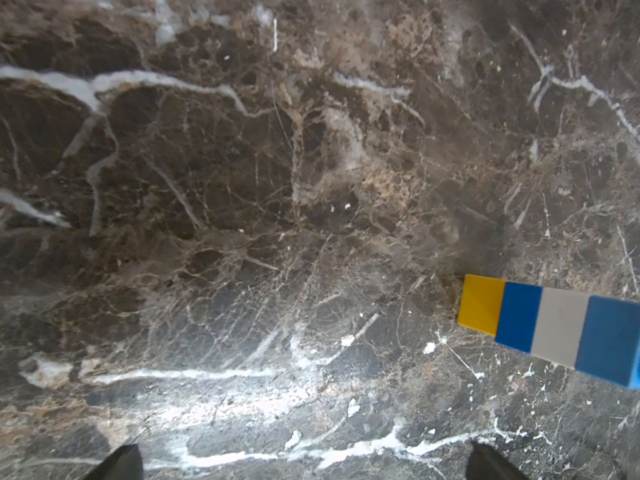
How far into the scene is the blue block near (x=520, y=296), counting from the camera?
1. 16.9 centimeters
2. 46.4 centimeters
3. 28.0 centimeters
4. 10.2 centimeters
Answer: 1.
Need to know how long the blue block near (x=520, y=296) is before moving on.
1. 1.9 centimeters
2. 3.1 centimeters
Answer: 2.
